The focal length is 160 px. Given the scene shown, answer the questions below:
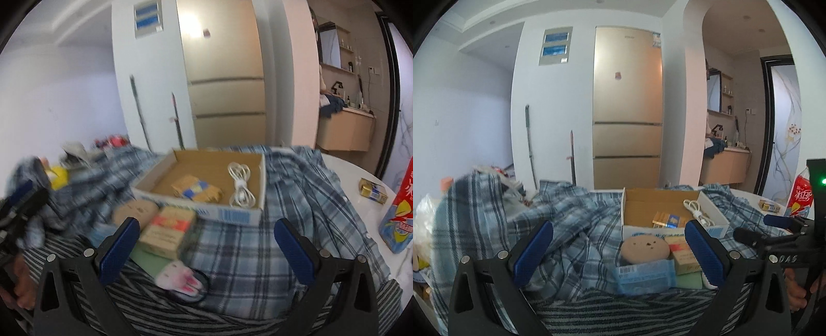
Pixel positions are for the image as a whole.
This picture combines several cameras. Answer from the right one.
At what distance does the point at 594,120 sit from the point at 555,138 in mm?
663

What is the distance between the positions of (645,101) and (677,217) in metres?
0.94

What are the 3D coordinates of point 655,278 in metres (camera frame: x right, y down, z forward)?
(0.046, 0.132, 0.165)

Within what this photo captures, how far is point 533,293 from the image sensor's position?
14.0cm

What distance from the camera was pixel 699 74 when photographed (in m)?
1.09

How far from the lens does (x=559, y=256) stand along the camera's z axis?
0.735 ft

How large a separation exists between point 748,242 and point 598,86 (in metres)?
1.13

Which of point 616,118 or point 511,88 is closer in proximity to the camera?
point 616,118

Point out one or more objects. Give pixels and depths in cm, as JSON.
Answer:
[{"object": "blue pack", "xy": [645, 278], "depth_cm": 16.8}, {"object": "crumpled blue plaid shirt", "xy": [567, 232], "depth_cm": 27.1}, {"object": "round tan sponge", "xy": [645, 247], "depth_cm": 23.6}, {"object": "black-and-white striped cloth", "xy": [619, 310], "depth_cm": 12.5}]

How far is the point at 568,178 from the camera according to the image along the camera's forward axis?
1.65 m

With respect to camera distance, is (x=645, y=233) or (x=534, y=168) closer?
(x=645, y=233)

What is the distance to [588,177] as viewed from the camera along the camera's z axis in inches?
66.31

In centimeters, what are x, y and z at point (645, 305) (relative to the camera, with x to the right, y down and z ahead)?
(3.2, 15.7, 14.0)

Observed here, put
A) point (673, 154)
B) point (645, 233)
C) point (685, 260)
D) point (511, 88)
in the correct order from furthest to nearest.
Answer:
point (511, 88) > point (673, 154) > point (645, 233) > point (685, 260)

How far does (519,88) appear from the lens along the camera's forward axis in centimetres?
125.4

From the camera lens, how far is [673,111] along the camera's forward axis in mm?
1395

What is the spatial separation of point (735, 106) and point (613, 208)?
91.82 inches

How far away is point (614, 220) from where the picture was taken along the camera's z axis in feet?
1.21
